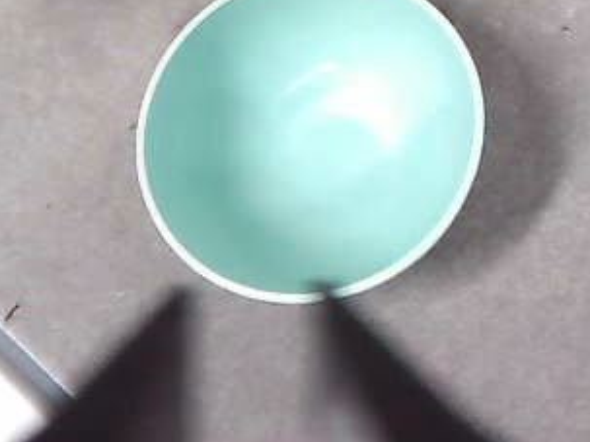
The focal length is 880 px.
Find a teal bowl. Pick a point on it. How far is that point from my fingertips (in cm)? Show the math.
Where the fingertips would meet: at (256, 311), depth ≈ 12.3 cm
Teal bowl: at (314, 111), depth ≈ 35.0 cm
Ahead = object depth - fingertip depth = 35.0 - 12.3 = 22.7 cm
Right of the fingertips ≈ 2.5 cm
Down from the fingertips ≈ -2.5 cm
Distance = √(ahead² + right² + down²) = √(22.7² + 2.5² + (-2.5)²) = 23.0 cm
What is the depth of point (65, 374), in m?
0.348
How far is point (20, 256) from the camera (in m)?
0.372
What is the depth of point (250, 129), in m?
0.348
